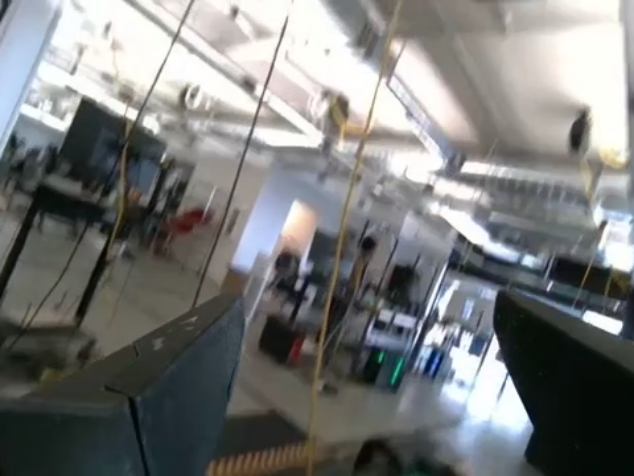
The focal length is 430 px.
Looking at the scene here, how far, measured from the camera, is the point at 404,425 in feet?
12.296

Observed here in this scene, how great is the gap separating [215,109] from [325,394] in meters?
3.587

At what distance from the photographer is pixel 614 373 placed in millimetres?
65

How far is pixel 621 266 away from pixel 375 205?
2893 millimetres

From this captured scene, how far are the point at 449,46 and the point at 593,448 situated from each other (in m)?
3.731

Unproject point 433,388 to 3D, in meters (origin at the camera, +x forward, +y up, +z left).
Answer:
(5.228, -1.859, -1.451)

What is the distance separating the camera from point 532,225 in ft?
16.874

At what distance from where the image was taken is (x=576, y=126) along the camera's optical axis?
341.4 centimetres

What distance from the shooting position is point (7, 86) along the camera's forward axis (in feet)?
10.858

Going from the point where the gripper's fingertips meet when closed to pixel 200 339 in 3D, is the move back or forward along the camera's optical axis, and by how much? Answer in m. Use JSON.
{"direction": "back", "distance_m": 0.028}

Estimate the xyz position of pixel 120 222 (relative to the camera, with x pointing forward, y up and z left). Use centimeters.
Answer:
(271.9, 9.5, 123.1)

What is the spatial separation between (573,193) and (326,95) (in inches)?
115.75

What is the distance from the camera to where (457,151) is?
4673 millimetres

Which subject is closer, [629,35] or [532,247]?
[629,35]

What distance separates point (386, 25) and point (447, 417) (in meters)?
3.815

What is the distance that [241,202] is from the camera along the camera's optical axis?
17.857ft

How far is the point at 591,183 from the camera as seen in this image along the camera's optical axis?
13.026ft

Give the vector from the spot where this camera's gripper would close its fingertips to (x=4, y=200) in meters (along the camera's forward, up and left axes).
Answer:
(1.986, 0.202, 1.522)

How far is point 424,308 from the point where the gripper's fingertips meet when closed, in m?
5.242

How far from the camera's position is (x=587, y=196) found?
162.97 inches

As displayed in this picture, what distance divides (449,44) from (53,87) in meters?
4.014

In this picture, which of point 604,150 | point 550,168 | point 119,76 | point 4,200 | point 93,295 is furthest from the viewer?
point 119,76

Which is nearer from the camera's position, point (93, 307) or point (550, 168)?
point (93, 307)

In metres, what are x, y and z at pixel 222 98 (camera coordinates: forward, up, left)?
(5.219, 1.685, 1.139)

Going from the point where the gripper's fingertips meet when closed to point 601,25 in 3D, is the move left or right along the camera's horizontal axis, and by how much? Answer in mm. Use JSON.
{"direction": "right", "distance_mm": 1709}

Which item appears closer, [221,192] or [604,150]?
[604,150]

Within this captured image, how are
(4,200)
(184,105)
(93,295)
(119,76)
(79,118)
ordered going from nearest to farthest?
1. (4,200)
2. (79,118)
3. (93,295)
4. (119,76)
5. (184,105)
